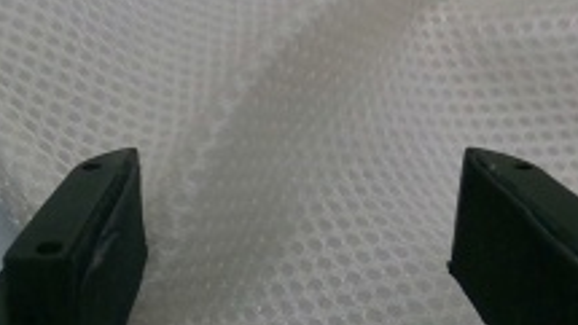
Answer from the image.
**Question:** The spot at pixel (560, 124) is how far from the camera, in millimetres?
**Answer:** 162

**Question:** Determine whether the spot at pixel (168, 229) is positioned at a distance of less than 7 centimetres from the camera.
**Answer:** no

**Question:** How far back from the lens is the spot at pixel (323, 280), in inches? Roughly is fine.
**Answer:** 5

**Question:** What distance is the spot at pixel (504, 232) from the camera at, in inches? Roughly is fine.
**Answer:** 3

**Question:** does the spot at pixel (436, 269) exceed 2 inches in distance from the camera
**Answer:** yes

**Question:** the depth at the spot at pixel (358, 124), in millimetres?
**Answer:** 149

